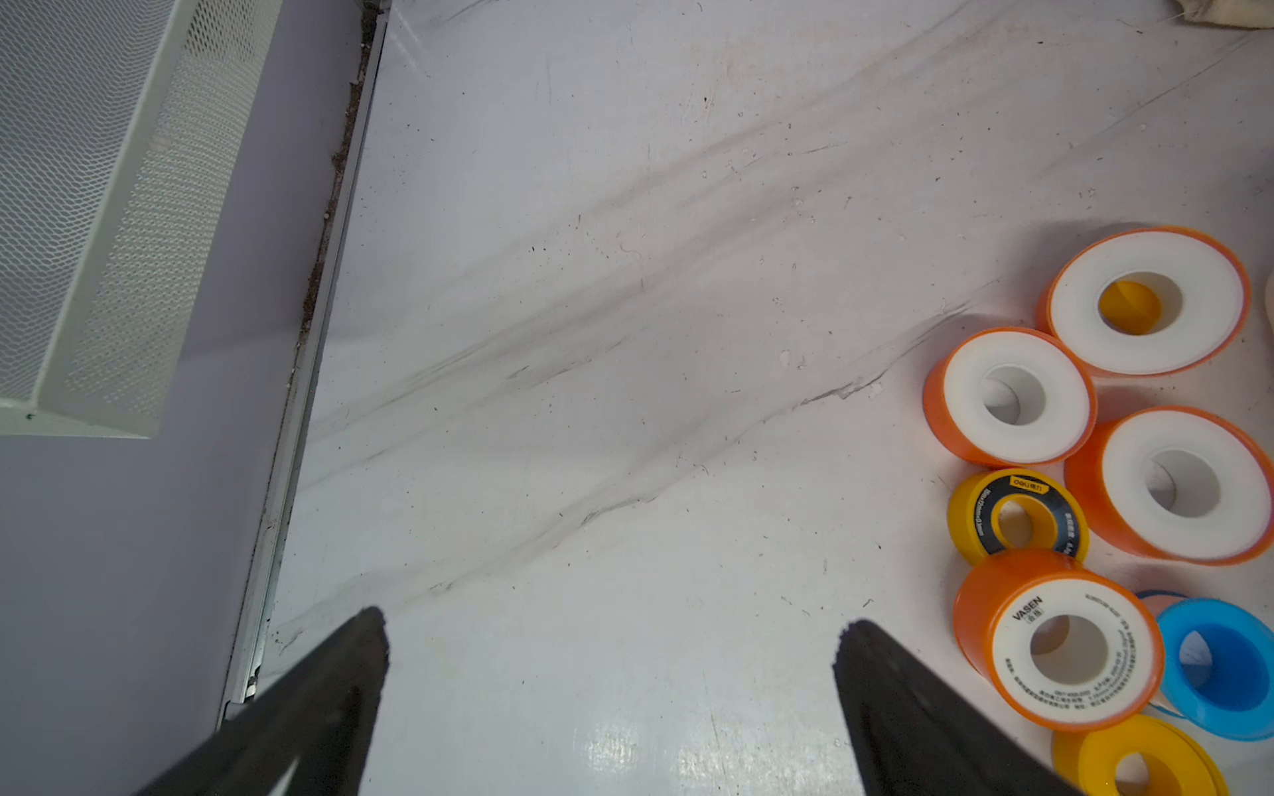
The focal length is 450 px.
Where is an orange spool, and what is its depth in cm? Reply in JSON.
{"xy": [1055, 631], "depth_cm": 22.2}
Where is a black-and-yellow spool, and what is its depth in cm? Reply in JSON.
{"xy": [1059, 529], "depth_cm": 23.1}
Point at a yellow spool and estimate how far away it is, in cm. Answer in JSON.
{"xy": [1125, 739], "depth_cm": 20.8}
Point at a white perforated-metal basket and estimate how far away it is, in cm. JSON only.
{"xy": [130, 78], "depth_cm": 16.4}
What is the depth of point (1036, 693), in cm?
20.7
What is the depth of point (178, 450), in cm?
32.1
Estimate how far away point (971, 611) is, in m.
0.221
